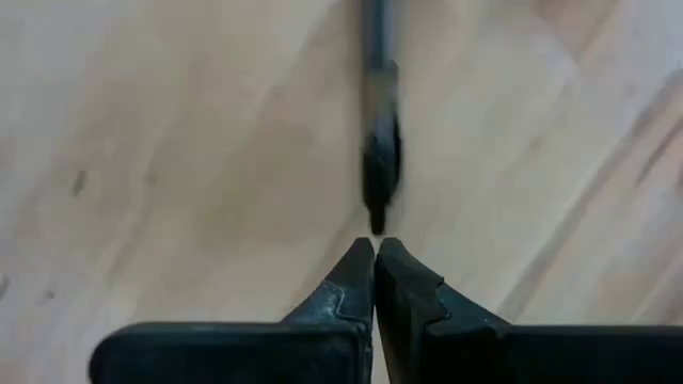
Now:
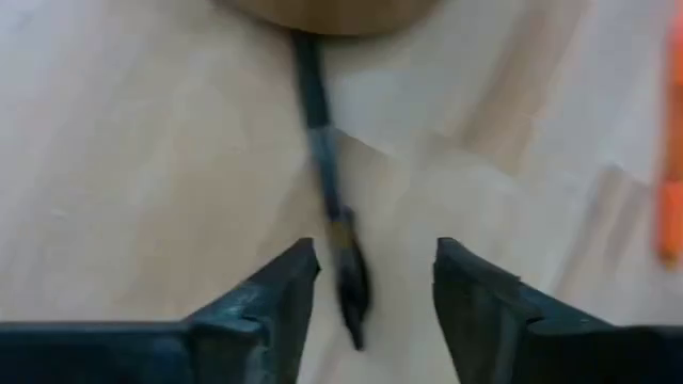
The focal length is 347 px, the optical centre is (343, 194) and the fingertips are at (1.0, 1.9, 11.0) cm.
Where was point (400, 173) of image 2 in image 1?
[458, 37]
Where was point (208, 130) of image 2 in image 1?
out of view
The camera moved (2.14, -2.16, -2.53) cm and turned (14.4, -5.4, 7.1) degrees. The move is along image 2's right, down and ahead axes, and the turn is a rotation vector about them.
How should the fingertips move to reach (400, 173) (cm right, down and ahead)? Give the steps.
In image 1: (458, 37)
Lens distortion: small
Corrected for the turn = (458, 37) rotated by (-14.4, 5.4, -7.1) degrees = (470, 116)
Parallax in x = 470 - 400 = 70 px
Pixels from centre = 470 - 343 = 127 px
Depth = (focal length · move right - pixels from centre · move ahead) / parallax = (347 · 2.14 - 127 · (-2.53)) / 70 = (742.58 - (-321.31)) / 70 = 1063.89 / 70 = 15.2 cm
Right of the camera = (x - centre x) · depth / focal length = (400 - 343) · 15.2 / 347 = 2.5 cm
Down from the camera = (y - centre y) · depth / focal length = (173 - 194) · 15.2 / 347 = -0.9 cm
From the fingertips = (right, down, depth) - fingertips = (2.5, -0.9, 15.2) - (1.0, 1.9, 11.0) = (1.5, -2.8, 4.2) cm
Would closing now pinch that exact spot? no
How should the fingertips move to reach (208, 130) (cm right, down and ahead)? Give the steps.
In image 1: out of view, so can't triangulate
Estimated depth ≈ 13.2 cm
Right of the camera = (x - centre x) · depth / focal length = (208 - 343) · 13.2 / 347 = -5.1 cm
Down from the camera = (y - centre y) · depth / focal length = (130 - 194) · 13.2 / 347 = -2.4 cm
From the fingertips = (right, down, depth) - fingertips = (-5.1, -2.4, 13.2) - (1.0, 1.9, 11.0) = (-6.1, -4.3, 2.2) cm
Would closing now pinch that exact spot? no
